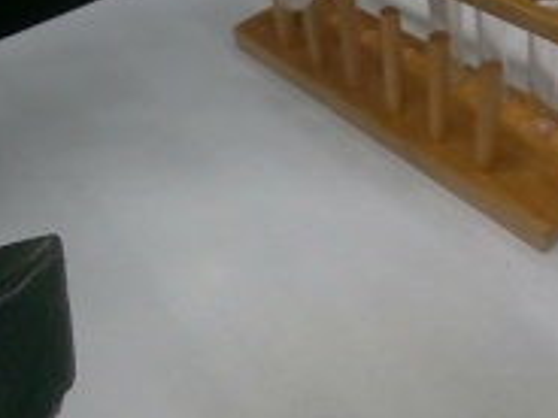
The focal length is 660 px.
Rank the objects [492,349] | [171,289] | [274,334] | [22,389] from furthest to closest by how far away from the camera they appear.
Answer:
[171,289]
[274,334]
[492,349]
[22,389]

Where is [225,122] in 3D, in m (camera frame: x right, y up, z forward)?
(-0.029, 0.049, 0.378)

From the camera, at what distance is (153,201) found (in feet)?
1.127

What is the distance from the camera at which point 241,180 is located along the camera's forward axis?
0.343 meters

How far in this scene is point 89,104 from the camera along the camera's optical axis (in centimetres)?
41.2

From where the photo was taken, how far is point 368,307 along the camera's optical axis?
27.6 centimetres

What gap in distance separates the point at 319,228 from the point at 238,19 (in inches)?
8.02

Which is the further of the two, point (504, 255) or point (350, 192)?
point (350, 192)

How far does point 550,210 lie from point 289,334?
4.84 inches

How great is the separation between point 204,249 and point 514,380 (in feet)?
0.492

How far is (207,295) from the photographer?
0.969 ft

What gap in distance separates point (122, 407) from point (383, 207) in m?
0.146

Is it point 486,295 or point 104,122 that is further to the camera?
point 104,122

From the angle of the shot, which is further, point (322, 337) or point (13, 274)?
point (322, 337)

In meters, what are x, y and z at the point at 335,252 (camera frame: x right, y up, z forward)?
(0.026, -0.020, 0.300)

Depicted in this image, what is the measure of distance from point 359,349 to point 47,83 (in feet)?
0.936

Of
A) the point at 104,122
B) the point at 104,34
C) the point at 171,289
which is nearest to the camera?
the point at 171,289

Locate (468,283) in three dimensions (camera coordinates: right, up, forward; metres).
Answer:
(0.081, -0.032, 0.275)

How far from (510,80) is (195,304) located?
0.212 metres

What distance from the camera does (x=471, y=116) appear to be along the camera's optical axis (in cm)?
32.5

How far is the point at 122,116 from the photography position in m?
0.398

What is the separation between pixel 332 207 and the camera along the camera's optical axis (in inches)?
12.55

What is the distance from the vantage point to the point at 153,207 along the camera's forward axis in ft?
1.115
